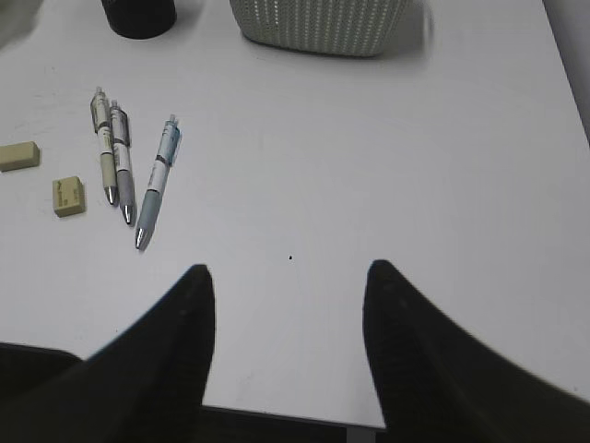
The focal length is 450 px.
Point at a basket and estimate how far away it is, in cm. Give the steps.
Location: (318, 22)
Edge pixels: (240, 29), (395, 29)
Apparent size = 395 − 240 = 155 px
Physical size ≈ 16.4 cm
Depth = focal length × physical size ÷ apparent size = 450 × 16.4 ÷ 155 = 47.6 cm
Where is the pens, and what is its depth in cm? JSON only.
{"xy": [158, 180], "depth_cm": 38.8}
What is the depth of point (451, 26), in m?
0.53
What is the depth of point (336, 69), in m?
0.48
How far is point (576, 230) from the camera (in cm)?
37.9
